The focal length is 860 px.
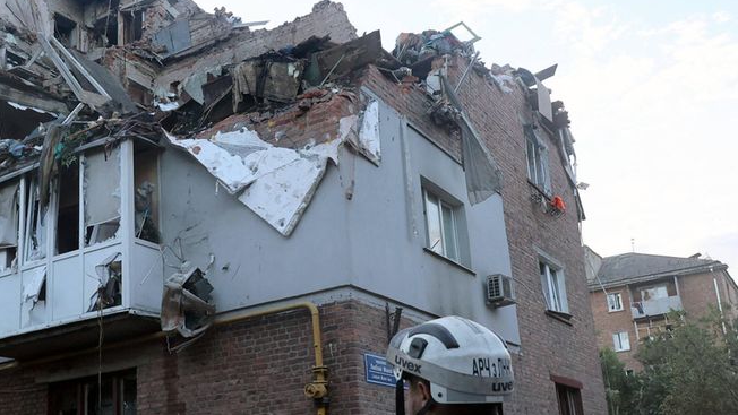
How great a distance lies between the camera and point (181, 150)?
12.1 meters

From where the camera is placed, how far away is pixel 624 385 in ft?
110

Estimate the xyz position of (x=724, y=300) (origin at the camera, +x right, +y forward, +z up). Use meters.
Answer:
(18.68, 46.71, -4.92)

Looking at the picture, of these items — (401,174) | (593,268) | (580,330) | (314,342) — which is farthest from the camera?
(593,268)

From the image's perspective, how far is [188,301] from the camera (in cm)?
1078

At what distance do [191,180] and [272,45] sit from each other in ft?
27.5

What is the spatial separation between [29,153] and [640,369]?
127ft

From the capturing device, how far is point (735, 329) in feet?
106

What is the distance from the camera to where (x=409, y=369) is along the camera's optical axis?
97.6 inches

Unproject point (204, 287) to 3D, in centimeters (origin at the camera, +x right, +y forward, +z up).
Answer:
(-216, 1114, -105)

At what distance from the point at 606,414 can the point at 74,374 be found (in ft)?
34.9

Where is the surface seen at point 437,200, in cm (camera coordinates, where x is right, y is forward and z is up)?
(106, 1357, 10)

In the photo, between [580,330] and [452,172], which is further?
[580,330]

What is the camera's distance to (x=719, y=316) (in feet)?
109

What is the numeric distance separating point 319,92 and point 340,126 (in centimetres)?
69

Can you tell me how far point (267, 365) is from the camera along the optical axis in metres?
10.5

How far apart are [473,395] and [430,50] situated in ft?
42.4

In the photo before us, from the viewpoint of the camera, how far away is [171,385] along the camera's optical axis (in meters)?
11.1

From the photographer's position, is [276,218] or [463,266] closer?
[276,218]

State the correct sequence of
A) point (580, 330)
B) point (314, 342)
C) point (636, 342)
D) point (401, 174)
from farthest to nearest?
point (636, 342) → point (580, 330) → point (401, 174) → point (314, 342)

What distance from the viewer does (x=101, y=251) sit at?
1131cm

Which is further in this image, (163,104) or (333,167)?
(163,104)

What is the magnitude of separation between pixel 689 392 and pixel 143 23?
20.2m
